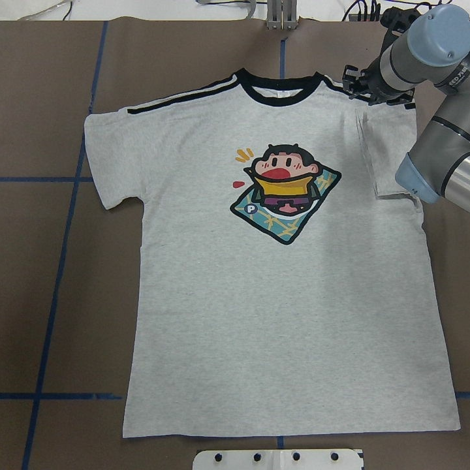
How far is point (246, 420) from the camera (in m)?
0.736
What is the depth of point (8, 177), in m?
0.895
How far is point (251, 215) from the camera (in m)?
0.862
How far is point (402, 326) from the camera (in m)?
0.798
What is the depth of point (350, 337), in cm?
79.0
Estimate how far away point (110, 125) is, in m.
0.931
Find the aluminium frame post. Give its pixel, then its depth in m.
(281, 14), 0.991 m
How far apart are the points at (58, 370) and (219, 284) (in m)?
0.301
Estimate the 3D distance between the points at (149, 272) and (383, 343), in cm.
43.4
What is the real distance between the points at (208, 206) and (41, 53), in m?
0.535
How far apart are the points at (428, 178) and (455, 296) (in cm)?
26.8
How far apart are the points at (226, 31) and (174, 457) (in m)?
0.869
